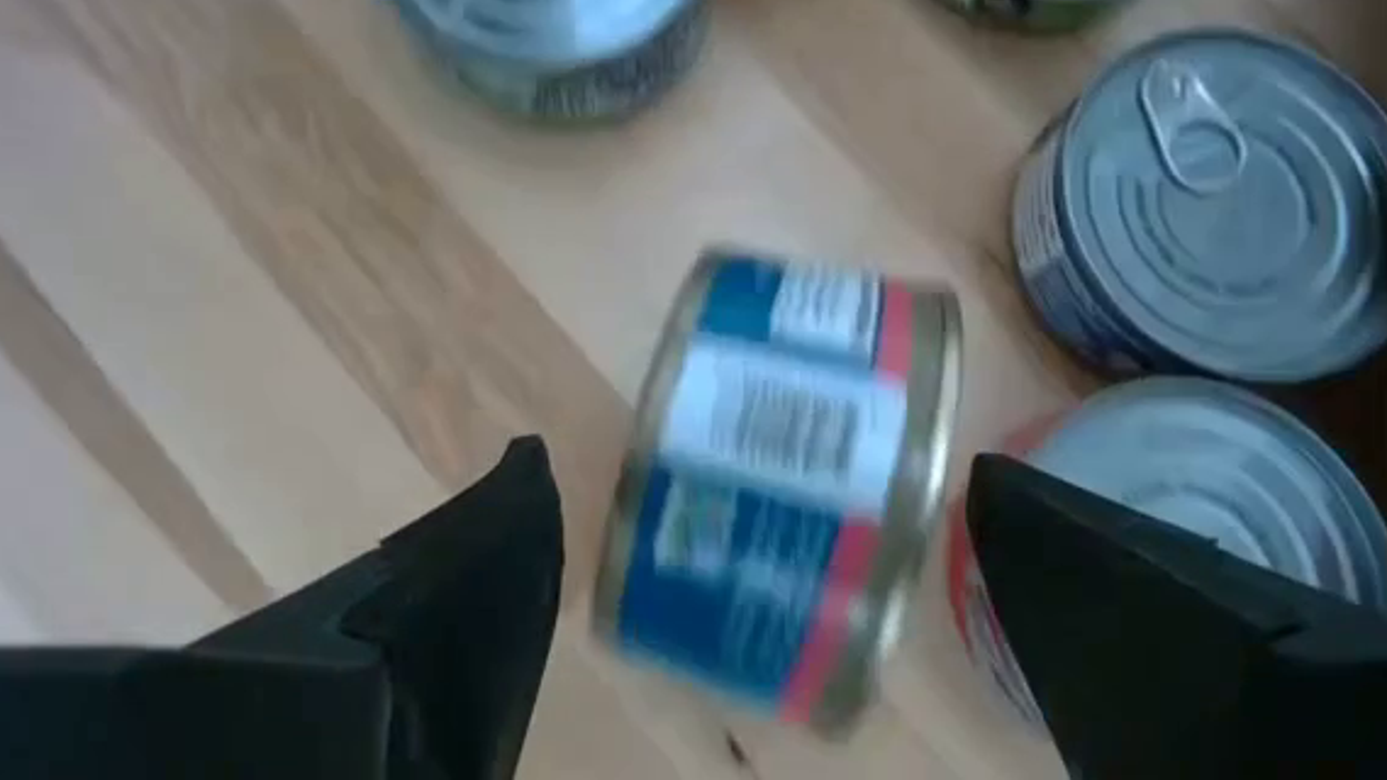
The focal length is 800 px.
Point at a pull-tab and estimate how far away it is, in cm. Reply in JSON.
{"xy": [1198, 137], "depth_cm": 18.6}
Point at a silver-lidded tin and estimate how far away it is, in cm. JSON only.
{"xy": [1205, 198], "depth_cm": 18.3}
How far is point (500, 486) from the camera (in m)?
0.09
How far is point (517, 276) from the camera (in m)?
0.20
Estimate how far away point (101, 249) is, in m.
0.20
